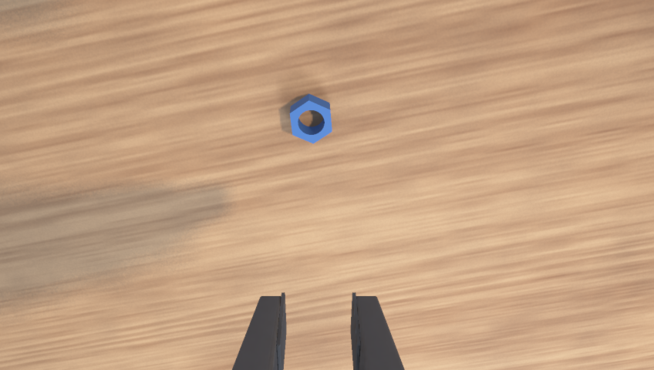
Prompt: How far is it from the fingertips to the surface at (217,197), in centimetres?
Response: around 10.2 cm

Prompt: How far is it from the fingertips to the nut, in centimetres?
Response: around 8.7 cm

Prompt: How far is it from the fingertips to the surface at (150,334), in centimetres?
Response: around 16.3 cm

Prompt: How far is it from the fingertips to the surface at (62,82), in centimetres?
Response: around 13.9 cm

